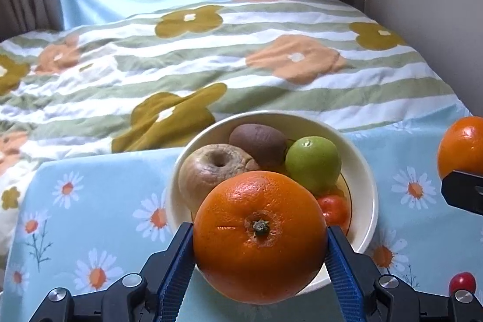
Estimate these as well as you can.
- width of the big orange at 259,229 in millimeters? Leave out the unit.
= 51
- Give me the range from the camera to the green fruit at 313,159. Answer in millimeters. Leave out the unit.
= 241
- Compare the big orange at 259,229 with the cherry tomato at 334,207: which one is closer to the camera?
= big orange
